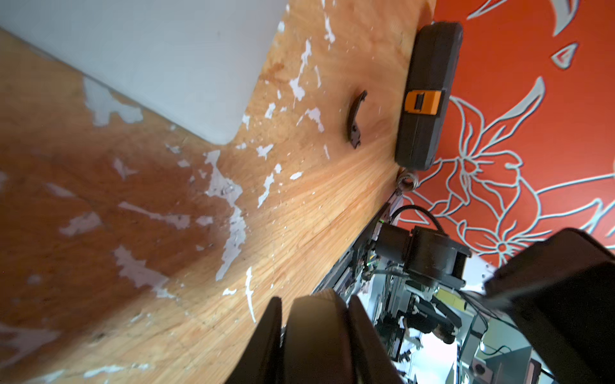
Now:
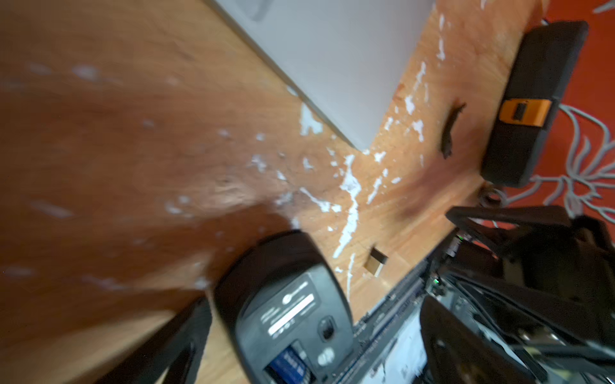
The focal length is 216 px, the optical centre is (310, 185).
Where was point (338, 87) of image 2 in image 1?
[143, 52]
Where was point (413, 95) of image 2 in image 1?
[300, 79]
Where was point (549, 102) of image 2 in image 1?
[440, 93]
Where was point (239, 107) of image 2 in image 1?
out of view
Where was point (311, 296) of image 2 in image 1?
moved
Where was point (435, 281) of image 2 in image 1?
[362, 268]
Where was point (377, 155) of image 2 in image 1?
[260, 148]
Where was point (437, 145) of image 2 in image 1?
[343, 134]
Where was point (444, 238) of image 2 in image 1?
[368, 225]
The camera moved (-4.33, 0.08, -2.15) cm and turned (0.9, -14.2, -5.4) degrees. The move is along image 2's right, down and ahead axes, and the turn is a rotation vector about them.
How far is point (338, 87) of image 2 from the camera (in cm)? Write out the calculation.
In image 1: (143, 52)
Lens distortion: small, but non-square pixels can throw off triangulation
Depth ~ 10.0 cm
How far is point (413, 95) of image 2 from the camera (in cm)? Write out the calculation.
In image 1: (300, 79)
Lens distortion: small, but non-square pixels can throw off triangulation
Depth ~ 16.6 cm
